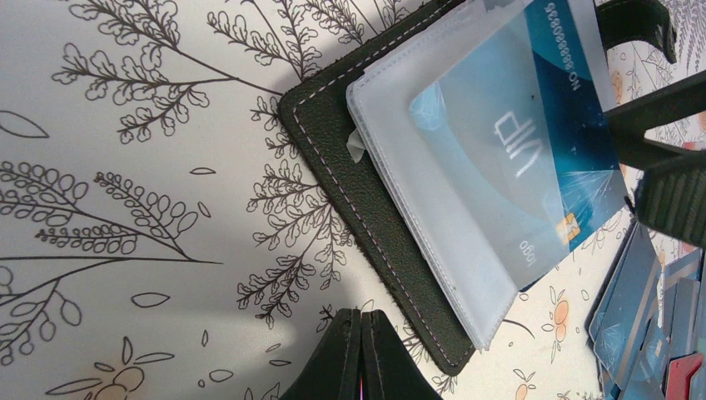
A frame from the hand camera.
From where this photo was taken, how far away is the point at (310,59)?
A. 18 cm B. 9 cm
B
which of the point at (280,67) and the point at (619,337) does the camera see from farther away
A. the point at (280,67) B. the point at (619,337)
B
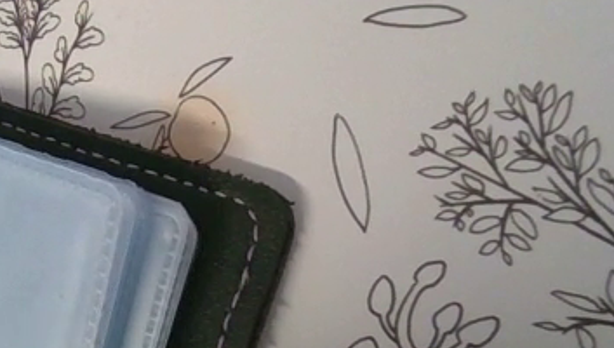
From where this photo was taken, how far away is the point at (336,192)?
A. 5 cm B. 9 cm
B
